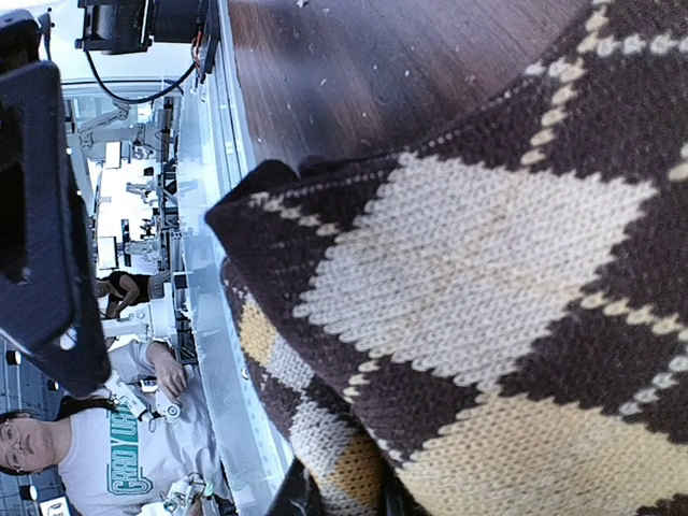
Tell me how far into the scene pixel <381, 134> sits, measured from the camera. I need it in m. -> 0.092
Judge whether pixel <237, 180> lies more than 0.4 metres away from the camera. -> No
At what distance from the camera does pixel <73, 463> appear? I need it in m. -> 0.608
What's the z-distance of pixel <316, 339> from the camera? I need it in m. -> 0.062
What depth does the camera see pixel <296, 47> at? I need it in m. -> 0.138
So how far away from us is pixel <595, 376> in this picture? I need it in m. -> 0.039
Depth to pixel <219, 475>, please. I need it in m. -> 0.782
